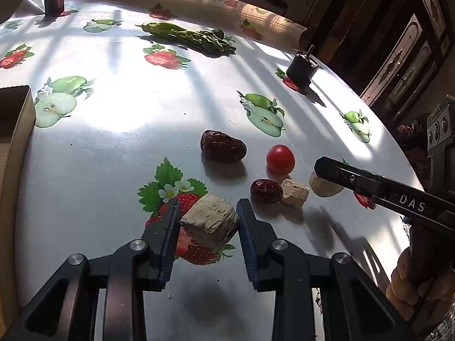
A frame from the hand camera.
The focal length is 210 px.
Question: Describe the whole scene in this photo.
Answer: Black gripper jaws reach over a shiny white tablecloth printed with strawberries and green apples, with a pale chunk between their tips. Beyond it lie two dark red wrinkled fruits that look like dates, a small red tomato and more pale pieces. A hand on the right holds another black gripper, and a bundle of leafy greens lies toward the back of the table.

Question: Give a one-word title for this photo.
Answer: Grasping

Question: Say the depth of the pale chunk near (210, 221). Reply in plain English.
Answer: The camera sees the pale chunk near (210, 221) at a depth of 101 millimetres.

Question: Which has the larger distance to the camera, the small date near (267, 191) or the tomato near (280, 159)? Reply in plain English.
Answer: For the small date near (267, 191) versus the tomato near (280, 159), the deeper object is the tomato.

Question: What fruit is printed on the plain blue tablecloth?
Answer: The tablecloth is white, printed with strawberries and green apples.

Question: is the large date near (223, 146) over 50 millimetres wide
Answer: no

